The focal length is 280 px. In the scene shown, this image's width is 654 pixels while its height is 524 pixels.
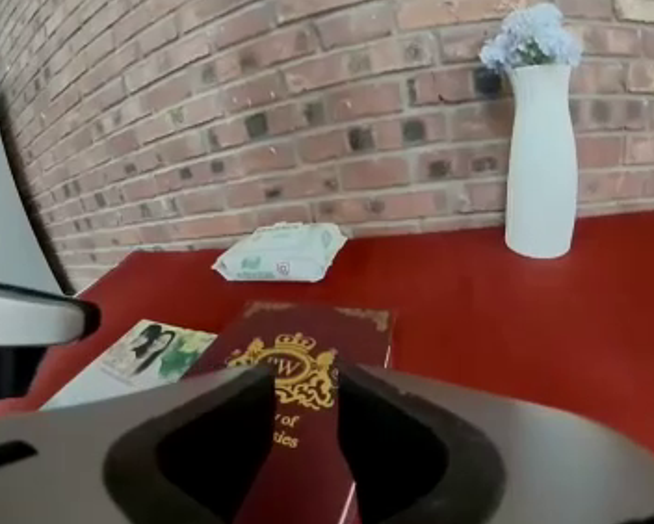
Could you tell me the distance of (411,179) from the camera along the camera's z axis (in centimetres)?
43.3

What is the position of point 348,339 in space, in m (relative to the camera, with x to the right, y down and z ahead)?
(0.017, 0.060, 0.218)

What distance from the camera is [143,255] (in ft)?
2.026

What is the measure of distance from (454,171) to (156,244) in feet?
2.236

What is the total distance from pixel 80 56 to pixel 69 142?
0.244 meters

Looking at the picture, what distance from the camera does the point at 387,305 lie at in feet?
1.061

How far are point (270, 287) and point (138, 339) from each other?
7.54 inches

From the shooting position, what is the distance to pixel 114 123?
0.495m

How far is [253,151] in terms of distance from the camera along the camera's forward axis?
466mm

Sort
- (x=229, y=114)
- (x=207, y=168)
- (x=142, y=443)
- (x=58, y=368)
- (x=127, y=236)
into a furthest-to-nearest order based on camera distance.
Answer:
(x=127, y=236) > (x=207, y=168) > (x=229, y=114) > (x=58, y=368) > (x=142, y=443)

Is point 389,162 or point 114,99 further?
point 114,99

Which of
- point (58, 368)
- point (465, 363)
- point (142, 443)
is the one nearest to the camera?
point (142, 443)

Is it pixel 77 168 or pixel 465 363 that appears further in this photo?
pixel 77 168

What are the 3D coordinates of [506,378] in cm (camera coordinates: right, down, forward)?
(14.8, 9.8, 20.8)

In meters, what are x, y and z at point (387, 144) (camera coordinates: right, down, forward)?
(0.097, -0.183, 0.413)

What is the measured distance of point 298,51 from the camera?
36.5 centimetres

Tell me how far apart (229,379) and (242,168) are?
465mm

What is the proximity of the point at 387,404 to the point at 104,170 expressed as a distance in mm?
808

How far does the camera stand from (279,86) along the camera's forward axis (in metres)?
0.399

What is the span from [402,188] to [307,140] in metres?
0.176

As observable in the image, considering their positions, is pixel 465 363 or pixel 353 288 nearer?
pixel 465 363

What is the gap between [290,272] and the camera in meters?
0.384

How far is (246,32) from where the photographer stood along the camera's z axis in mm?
360
